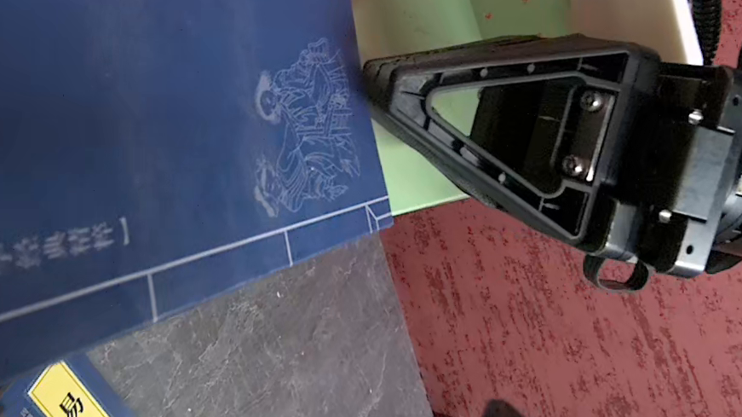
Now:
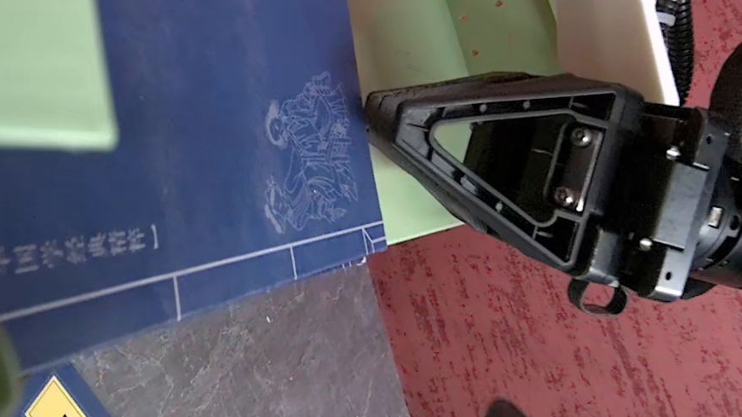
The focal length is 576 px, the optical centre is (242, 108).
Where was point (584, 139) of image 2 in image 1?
[595, 103]
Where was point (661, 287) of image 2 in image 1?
[682, 262]
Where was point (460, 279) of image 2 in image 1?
[476, 251]
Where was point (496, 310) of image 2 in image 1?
[512, 282]
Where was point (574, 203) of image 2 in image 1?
[584, 172]
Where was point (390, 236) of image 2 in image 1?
[395, 212]
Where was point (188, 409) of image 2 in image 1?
[197, 386]
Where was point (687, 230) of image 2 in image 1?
[710, 200]
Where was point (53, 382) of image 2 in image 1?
[56, 360]
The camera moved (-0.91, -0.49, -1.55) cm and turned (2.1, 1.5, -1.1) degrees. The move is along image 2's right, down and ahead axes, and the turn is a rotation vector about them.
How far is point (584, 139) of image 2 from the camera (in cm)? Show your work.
In image 1: (595, 103)
Lens distortion: small
Corrected for the turn = (595, 103) rotated by (-2.1, -1.5, 1.1) degrees = (575, 131)
Parallax in x = 575 - 584 = -9 px, too small to triangulate
Depth ≈ 21.4 cm
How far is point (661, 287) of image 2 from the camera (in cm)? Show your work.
In image 1: (682, 262)
Lens distortion: small, but non-square pixels can throw off triangulation
Depth ≈ 19.9 cm
